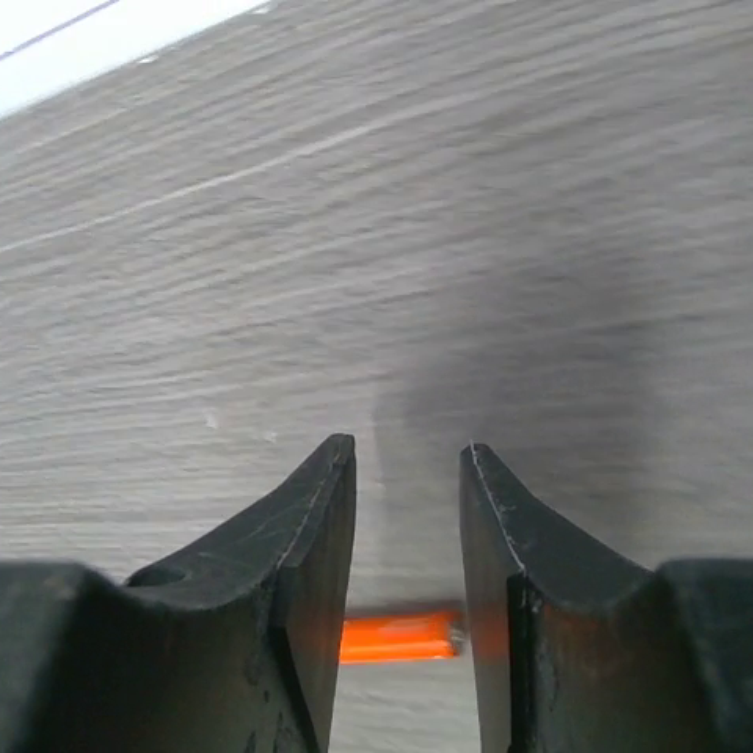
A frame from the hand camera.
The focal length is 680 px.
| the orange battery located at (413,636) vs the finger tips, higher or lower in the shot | lower |
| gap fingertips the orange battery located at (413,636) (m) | 0.046 |
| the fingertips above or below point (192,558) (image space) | above |
